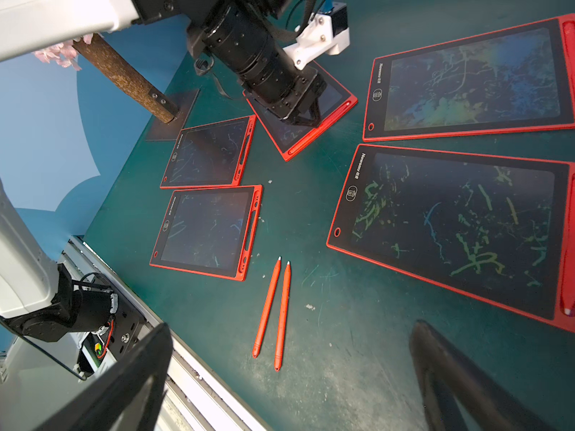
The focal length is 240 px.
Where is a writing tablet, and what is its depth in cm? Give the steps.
Position in the image: (477, 223)
Endpoints: (451, 290), (494, 156)
Size in pixels = sqrt((494 - 451)^2 + (290 - 156)^2) = 141 px
True size: about 14.5 cm
Distance = focal length * true size / size in pixels = 240 * 14.5 / 141 = 24.7 cm
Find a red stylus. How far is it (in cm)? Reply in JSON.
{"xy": [571, 304], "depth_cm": 20.1}
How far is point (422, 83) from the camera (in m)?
0.34
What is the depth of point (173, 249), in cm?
44.7
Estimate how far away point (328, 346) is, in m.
0.27
